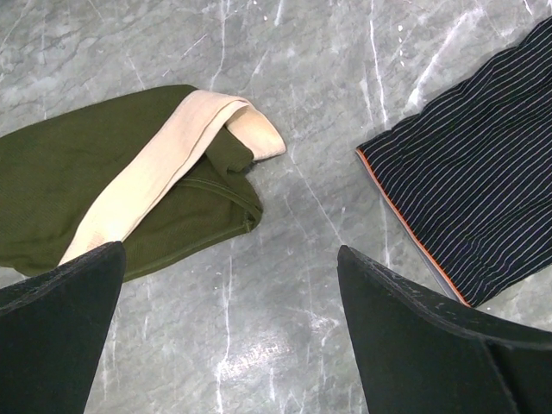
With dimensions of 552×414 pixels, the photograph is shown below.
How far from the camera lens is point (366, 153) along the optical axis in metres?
0.290

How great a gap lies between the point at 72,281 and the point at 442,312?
0.313 feet

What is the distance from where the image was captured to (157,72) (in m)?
0.306

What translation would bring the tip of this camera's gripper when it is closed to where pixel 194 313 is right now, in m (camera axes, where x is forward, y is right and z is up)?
(0.158, -0.050, -0.071)

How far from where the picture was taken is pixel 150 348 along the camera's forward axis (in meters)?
0.304

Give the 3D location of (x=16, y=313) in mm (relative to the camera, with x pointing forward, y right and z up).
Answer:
(76, -56, -23)

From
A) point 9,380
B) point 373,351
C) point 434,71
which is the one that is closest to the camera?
point 9,380

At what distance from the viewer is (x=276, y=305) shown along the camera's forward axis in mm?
309

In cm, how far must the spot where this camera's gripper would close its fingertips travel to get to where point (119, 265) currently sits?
4.4

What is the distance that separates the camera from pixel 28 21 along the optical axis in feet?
0.987

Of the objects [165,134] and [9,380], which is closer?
[9,380]

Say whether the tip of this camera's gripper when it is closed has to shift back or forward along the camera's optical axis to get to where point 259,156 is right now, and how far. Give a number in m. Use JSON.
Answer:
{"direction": "forward", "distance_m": 0.137}

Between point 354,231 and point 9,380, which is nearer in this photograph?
point 9,380

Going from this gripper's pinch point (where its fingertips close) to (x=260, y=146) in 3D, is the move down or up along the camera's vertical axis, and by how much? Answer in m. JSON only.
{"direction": "up", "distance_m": 0.066}

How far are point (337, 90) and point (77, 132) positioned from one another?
215mm

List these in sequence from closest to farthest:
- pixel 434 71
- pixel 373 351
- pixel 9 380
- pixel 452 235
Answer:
pixel 9 380, pixel 373 351, pixel 452 235, pixel 434 71

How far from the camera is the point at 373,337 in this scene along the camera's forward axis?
110mm

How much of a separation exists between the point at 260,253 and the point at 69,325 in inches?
8.44

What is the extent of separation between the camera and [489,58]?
320 mm

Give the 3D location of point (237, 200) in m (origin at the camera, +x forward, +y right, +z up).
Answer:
(0.296, -0.031, 0.005)

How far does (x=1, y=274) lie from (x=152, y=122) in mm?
186

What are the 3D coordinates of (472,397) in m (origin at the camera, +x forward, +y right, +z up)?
(0.065, 0.033, -0.032)

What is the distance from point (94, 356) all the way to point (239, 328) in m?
0.199

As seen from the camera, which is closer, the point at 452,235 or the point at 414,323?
the point at 414,323

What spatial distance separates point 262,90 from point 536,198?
0.758 ft

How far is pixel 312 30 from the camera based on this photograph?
1.026 ft

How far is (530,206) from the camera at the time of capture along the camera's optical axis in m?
0.304
